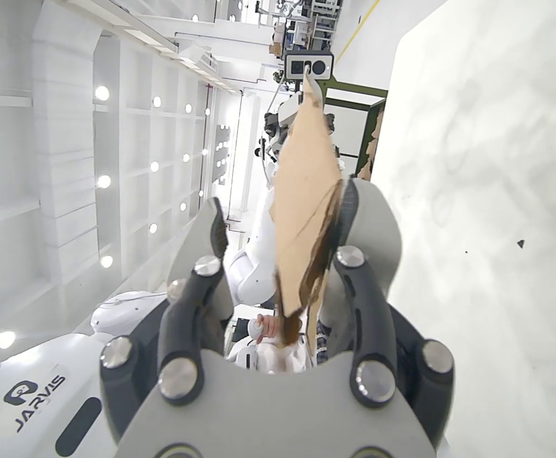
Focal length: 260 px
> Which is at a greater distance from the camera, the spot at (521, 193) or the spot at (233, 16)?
the spot at (233, 16)
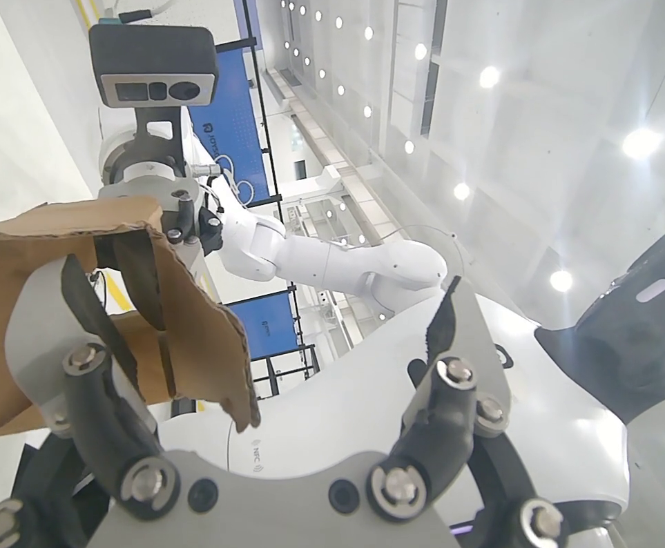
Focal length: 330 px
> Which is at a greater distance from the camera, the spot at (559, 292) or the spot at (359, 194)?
the spot at (359, 194)
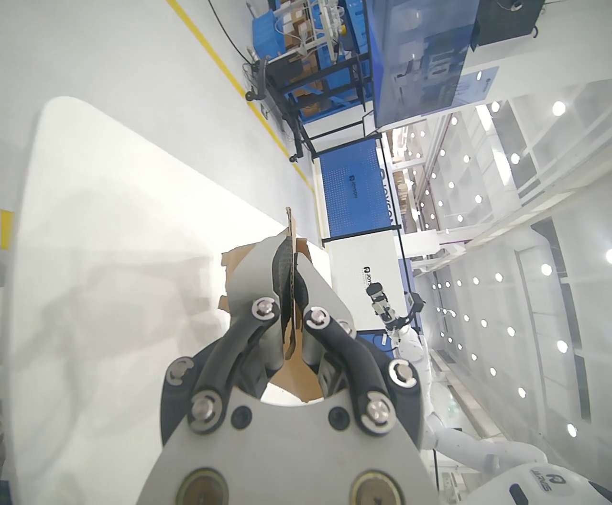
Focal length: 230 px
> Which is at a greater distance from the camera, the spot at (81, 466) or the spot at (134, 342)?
the spot at (134, 342)
